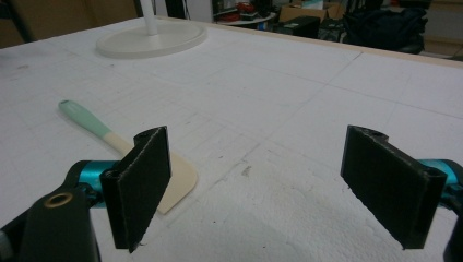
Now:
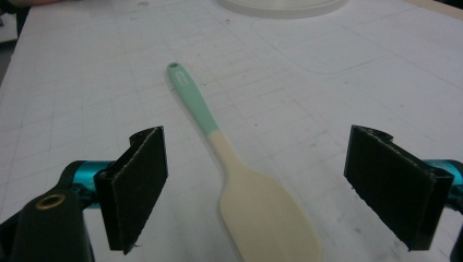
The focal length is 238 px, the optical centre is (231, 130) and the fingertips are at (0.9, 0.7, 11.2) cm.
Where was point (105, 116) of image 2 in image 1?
out of view
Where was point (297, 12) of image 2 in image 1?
[168, 49]
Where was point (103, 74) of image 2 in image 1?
out of view
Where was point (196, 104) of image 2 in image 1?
[90, 122]
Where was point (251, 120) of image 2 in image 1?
[139, 121]
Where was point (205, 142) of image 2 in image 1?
[103, 143]
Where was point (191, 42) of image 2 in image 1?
[80, 84]
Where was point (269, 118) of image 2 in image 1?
[153, 116]
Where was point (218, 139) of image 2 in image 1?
[113, 138]
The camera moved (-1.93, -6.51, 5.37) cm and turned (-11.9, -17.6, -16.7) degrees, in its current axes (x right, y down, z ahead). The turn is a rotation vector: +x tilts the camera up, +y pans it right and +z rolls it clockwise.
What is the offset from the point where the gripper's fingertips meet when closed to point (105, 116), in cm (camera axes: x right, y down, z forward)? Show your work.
In image 1: out of view, so can't triangulate
Depth ≈ 19.7 cm
Right of the camera = (x - centre x) * depth / focal length = (105 - 231) * 19.7 / 238 = -10.4 cm
Down from the camera = (y - centre y) * depth / focal length = (116 - 130) * 19.7 / 238 = -1.2 cm
From the fingertips = (right, down, depth) - fingertips = (-10.4, -1.2, 19.7) - (0.9, 0.7, 11.2) = (-11.3, -1.9, 8.5) cm
Between the fingers? no
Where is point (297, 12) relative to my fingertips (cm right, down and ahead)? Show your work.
In image 1: (168, 49)
Lens distortion: small
Corrected for the turn = (168, 49) rotated by (11.9, 17.6, 16.7) degrees = (275, -14)
Parallax in y = -14 - 12 = -26 px
Pixels from centre = -14 - 130 = -144 px
Depth = (focal length * move down - pixels from centre * move ahead) / parallax = (238 * (-6.51) - (-144) * 5.37) / (-26) = (-1549.38 - (-773.28)) / (-26) = -776.1 / (-26) = 29.9 cm
Right of the camera ≈ 8.4 cm
Down from the camera ≈ -15.0 cm
From the fingertips = (right, down, depth) - fingertips = (8.4, -15.0, 29.9) - (0.9, 0.7, 11.2) = (7.5, -15.7, 18.7) cm
Between the fingers? no
